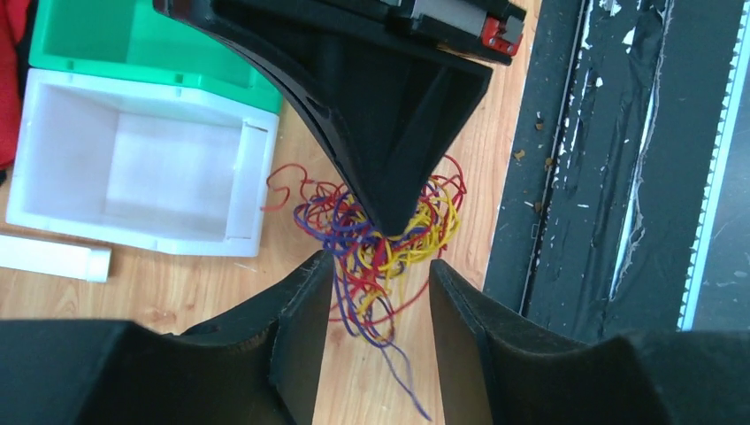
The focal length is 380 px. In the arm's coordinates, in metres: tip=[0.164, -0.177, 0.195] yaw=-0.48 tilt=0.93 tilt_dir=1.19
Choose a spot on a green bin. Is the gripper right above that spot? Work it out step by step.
Green bin: at (108, 39)
Spot straight below the gripper: (411, 248)
Gap right in the picture ~ -0.270 m
Gap up in the picture ~ 0.182 m
Picture right, in the arm's axes = (cos(yaw), sin(yaw)) = (cos(-0.48), sin(-0.48)) = (0.887, -0.462)
Picture up, in the arm's axes = (-sin(yaw), cos(yaw)) = (0.462, 0.887)
Move = gap right * picture right + gap up * picture up = -0.270 * (0.887, -0.462) + 0.182 * (0.462, 0.887) = (-0.155, 0.286) m
Goal = tip + move = (0.164, -0.177) + (-0.155, 0.286) = (0.009, 0.109) m
Length of the move = sqrt((-0.155)**2 + 0.286**2) = 0.325 m
Lined up (within 0.02 m)? 0.325 >= 0.02, so no
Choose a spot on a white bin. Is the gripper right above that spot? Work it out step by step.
White bin: at (144, 158)
Spot straight below the gripper: (411, 248)
Gap right in the picture ~ -0.254 m
Gap up in the picture ~ 0.080 m
Picture right, in the arm's axes = (cos(yaw), sin(yaw)) = (cos(-0.48), sin(-0.48)) = (0.887, -0.462)
Picture up, in the arm's axes = (-sin(yaw), cos(yaw)) = (0.462, 0.887)
Move = gap right * picture right + gap up * picture up = -0.254 * (0.887, -0.462) + 0.080 * (0.462, 0.887) = (-0.188, 0.188) m
Goal = tip + move = (0.164, -0.177) + (-0.188, 0.188) = (-0.024, 0.011) m
Length of the move = sqrt((-0.188)**2 + 0.188**2) = 0.266 m
Lined up (within 0.02 m)? 0.266 >= 0.02, so no
